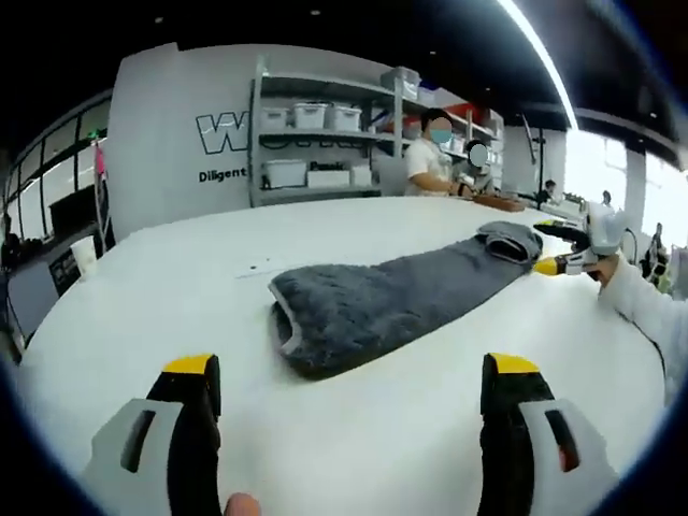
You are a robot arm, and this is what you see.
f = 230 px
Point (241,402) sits 0.123 m from the camera.
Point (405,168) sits 1.606 m from the camera.
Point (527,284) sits 0.275 m from the camera.
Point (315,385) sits 0.145 m from the camera.
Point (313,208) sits 0.799 m from the camera.
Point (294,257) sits 0.368 m from the camera.
